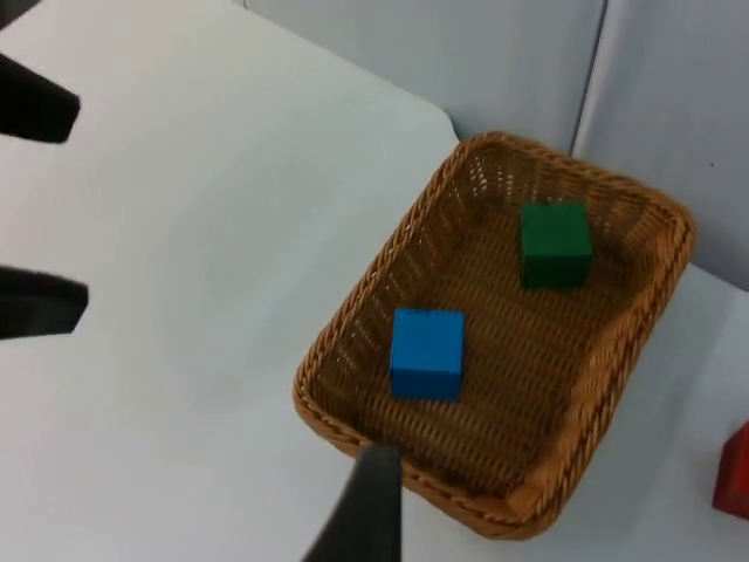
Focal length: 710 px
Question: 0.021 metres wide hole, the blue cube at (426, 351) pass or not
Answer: No.

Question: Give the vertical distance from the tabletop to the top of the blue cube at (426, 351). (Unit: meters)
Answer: Roughly 0.065 metres.

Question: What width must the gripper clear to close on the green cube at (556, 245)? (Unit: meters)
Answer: Roughly 0.051 metres.

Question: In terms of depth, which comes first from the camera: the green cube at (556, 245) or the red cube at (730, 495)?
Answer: The red cube.

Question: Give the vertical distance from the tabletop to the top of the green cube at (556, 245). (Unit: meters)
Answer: Roughly 0.064 metres.

